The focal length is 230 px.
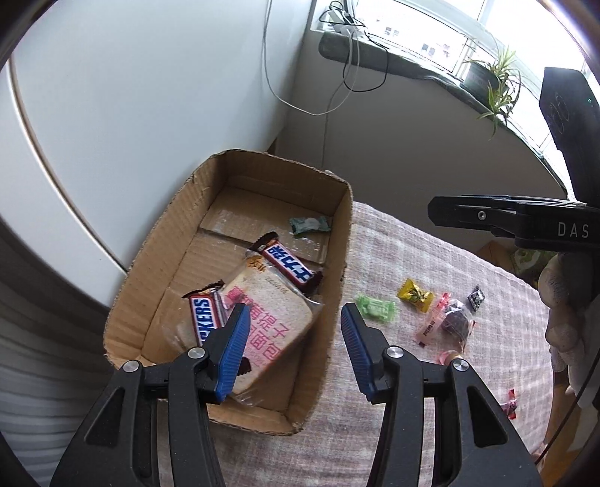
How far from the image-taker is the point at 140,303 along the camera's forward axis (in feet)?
0.568

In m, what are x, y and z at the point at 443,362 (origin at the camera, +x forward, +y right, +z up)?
(0.222, 0.186, -0.142)

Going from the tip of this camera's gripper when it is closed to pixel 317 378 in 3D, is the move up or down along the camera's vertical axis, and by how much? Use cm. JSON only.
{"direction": "down", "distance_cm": 6.2}

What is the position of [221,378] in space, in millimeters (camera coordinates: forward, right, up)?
(67, -25, -44)

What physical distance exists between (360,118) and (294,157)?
265mm

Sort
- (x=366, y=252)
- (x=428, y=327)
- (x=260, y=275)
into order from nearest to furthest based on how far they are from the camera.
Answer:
(x=260, y=275), (x=428, y=327), (x=366, y=252)

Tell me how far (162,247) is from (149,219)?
3.3cm

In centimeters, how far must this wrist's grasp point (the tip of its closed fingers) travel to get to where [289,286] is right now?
6.2

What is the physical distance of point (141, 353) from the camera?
17.3 centimetres

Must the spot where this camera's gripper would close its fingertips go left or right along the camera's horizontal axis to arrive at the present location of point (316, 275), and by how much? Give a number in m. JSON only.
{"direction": "right", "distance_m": 0.021}

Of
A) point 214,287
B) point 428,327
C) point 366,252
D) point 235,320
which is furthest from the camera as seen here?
point 366,252

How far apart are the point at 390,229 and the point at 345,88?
1.448ft

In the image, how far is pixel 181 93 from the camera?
164mm

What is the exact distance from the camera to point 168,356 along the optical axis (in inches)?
7.04

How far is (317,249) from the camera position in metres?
0.269

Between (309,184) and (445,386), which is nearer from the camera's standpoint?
(445,386)

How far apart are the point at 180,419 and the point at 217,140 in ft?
1.043

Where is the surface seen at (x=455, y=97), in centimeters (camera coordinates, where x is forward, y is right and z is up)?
(40.3, 42.5, 40.6)

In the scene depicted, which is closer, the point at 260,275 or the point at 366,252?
the point at 260,275

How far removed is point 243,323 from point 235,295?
9.3 cm

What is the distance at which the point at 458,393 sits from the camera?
47 millimetres

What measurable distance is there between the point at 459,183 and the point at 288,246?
0.689 metres

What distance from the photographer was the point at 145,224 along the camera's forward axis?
193 mm

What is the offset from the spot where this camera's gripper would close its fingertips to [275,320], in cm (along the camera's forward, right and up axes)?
(4.5, -1.6, -2.1)

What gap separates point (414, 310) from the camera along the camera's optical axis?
0.255 m

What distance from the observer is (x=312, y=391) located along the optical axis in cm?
14.9

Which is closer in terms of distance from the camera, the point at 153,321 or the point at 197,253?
the point at 153,321
